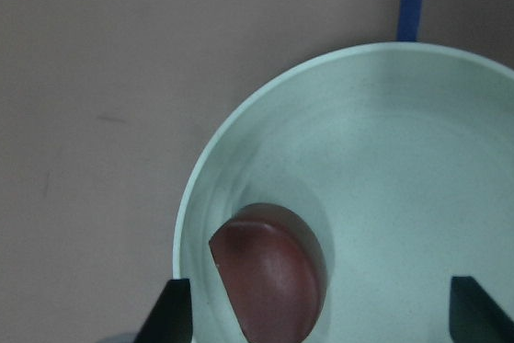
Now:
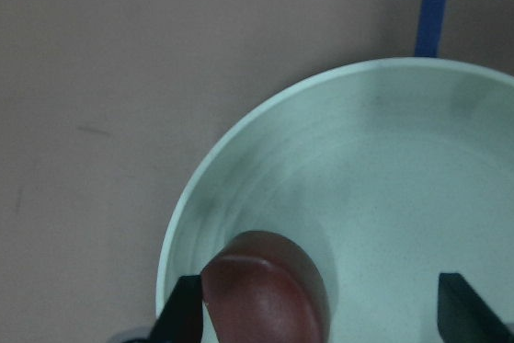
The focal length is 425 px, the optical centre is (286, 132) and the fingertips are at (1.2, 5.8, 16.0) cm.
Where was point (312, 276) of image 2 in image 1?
[310, 240]
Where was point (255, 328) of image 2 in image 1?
[260, 283]
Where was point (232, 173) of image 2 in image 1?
[236, 152]
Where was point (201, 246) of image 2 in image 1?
[211, 218]
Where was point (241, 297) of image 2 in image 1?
[247, 257]
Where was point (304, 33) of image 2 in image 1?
[298, 24]
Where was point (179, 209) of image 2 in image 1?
[191, 184]
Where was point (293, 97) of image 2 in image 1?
[290, 80]
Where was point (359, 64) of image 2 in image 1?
[351, 49]
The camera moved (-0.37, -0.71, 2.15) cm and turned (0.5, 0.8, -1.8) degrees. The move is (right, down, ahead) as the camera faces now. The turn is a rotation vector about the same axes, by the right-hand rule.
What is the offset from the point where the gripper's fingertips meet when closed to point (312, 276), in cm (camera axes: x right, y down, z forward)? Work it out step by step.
Match in image 1: (310, 240)
Lens distortion: small
With the camera's turn undone = (310, 240) rotated by (-0.5, -0.8, 1.8) degrees = (301, 244)
Disparity in y = 244 - 276 = -32 px
Pixels from centre = 244 - 132 = 112 px
Depth = (focal length * move down - pixels from centre * move ahead) / disparity = (425 * (-0.71) - 112 * 2.15) / (-32) = (-301.75 - 240.8) / (-32) = -542.55 / (-32) = 17.0 cm
Right of the camera = (x - centre x) * depth / focal length = (312 - 286) * 17.0 / 425 = 1.0 cm
Down from the camera = (y - centre y) * depth / focal length = (276 - 132) * 17.0 / 425 = 5.8 cm
From the fingertips = (right, down, depth) - fingertips = (1.0, 5.8, 17.0) - (1.2, 5.8, 16.0) = (-0.2, 0.0, 1.0) cm
Between the fingers? maybe
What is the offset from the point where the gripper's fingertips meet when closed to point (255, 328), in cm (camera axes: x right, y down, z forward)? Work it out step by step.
Match in image 1: (260, 283)
Lens distortion: small
With the camera's turn undone = (260, 283) rotated by (-0.5, -0.8, 1.8) degrees = (249, 286)
Disparity in y = 286 - 328 = -42 px
Pixels from centre = 286 - 132 = 154 px
Depth = (focal length * move down - pixels from centre * move ahead) / disparity = (425 * (-0.71) - 154 * 2.15) / (-42) = (-301.75 - 331.1) / (-42) = -632.85 / (-42) = 15.1 cm
Right of the camera = (x - centre x) * depth / focal length = (255 - 286) * 15.1 / 425 = -1.1 cm
Down from the camera = (y - centre y) * depth / focal length = (328 - 132) * 15.1 / 425 = 7.0 cm
From the fingertips = (right, down, depth) - fingertips = (-1.1, 7.0, 15.1) - (1.2, 5.8, 16.0) = (-2.3, 1.2, -0.9) cm
Between the fingers? maybe
